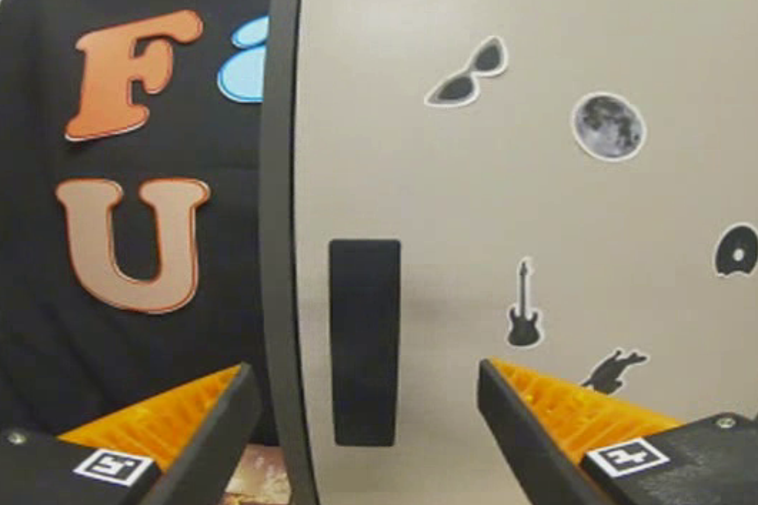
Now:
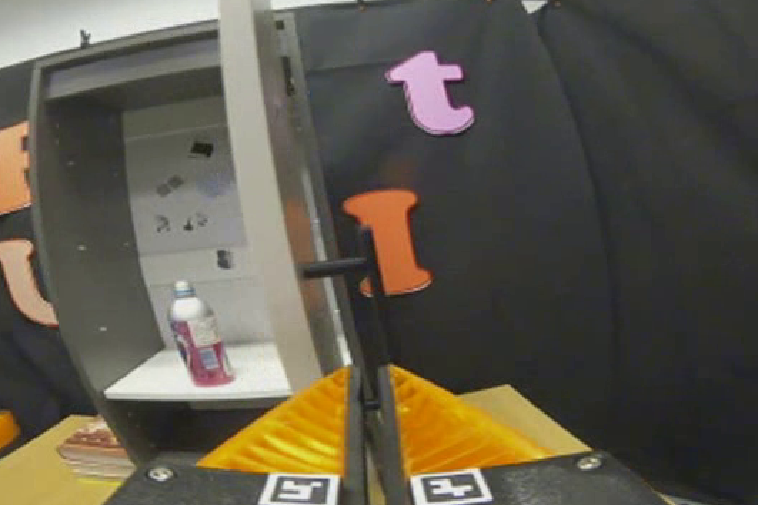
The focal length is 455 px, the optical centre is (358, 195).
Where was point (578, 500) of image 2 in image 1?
on the gripper
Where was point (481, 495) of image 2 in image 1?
on the gripper
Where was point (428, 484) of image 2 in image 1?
on the gripper
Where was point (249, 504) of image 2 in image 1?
on the gripper
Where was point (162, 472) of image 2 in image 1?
on the gripper
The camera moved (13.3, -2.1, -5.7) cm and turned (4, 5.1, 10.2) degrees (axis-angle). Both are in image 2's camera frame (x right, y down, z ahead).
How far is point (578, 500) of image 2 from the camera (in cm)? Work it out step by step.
Same point in image 1: it moves with the camera, so can't triangulate
Depth by eye ≈ 4.9 cm
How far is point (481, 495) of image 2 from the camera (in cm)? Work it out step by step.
Same point in image 1: it moves with the camera, so can't triangulate
Depth by eye ≈ 5.4 cm
